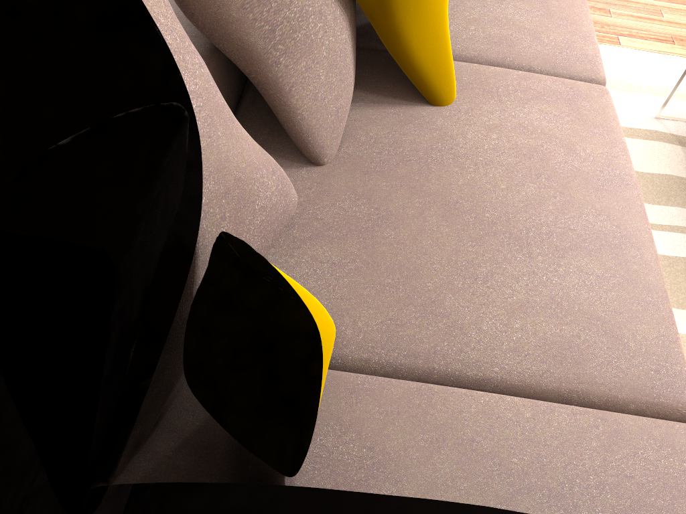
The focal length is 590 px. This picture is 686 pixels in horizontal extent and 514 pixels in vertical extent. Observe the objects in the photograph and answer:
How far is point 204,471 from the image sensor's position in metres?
0.88

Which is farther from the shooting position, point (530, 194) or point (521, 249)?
point (530, 194)

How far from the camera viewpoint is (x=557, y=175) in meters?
1.34

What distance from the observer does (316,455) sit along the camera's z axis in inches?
35.5

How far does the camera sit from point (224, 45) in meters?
1.12

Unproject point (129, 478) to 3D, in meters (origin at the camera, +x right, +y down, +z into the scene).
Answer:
(-0.31, 0.33, 0.87)

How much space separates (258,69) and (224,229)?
0.40m

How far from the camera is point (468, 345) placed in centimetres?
106

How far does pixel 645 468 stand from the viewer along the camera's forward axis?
0.94 m

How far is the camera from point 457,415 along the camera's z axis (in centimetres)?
97

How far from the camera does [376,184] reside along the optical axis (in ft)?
4.18

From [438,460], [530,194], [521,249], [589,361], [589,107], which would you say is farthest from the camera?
[589,107]

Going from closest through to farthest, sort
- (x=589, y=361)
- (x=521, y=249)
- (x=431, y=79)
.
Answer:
(x=589, y=361) < (x=521, y=249) < (x=431, y=79)

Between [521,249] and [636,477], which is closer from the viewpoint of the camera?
[636,477]

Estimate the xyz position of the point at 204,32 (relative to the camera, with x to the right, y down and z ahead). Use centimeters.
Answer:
(-25, -41, 109)

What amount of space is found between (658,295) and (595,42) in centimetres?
94

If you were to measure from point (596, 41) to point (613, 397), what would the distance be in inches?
47.4

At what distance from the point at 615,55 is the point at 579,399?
2281 mm

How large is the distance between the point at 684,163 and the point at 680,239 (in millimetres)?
434

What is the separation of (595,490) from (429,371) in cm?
31

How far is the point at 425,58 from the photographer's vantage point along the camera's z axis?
138 centimetres

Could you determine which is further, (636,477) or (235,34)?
(235,34)

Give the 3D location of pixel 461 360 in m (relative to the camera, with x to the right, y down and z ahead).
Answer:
(0.21, 0.18, 1.05)
